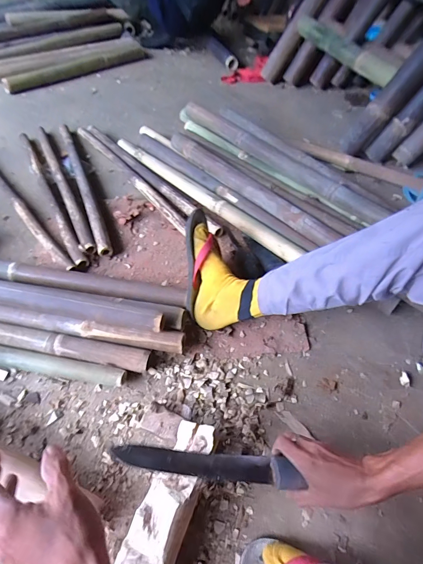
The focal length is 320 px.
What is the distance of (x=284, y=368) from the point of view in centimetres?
60.6

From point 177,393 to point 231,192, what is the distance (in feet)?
1.698

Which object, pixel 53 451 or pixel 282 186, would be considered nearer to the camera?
pixel 53 451

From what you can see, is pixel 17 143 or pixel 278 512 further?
pixel 17 143

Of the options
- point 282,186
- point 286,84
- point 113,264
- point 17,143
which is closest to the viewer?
point 113,264

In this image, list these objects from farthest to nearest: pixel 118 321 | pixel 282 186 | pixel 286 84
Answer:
1. pixel 286 84
2. pixel 282 186
3. pixel 118 321

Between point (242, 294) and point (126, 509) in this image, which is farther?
point (242, 294)

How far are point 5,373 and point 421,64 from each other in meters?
1.131

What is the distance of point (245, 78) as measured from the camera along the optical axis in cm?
143.4

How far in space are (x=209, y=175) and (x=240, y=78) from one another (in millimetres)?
842

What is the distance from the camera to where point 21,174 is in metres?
0.918

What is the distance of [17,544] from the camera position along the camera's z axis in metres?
0.236

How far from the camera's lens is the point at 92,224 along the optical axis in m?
0.759

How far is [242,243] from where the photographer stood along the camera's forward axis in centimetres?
78.9

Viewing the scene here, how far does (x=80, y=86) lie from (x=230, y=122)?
724mm

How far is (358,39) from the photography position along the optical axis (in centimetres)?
99.7

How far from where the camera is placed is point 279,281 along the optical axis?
21.13 inches

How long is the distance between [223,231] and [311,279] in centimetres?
34.5

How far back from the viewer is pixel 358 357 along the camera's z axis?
623 millimetres

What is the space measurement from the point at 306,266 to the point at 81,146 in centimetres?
85.1

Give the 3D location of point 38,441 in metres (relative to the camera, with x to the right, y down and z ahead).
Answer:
(-0.272, 0.251, 0.510)

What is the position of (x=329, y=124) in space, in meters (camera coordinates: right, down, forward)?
(0.406, -0.544, 1.116)

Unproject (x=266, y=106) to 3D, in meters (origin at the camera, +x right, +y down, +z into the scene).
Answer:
(0.212, -0.678, 1.249)
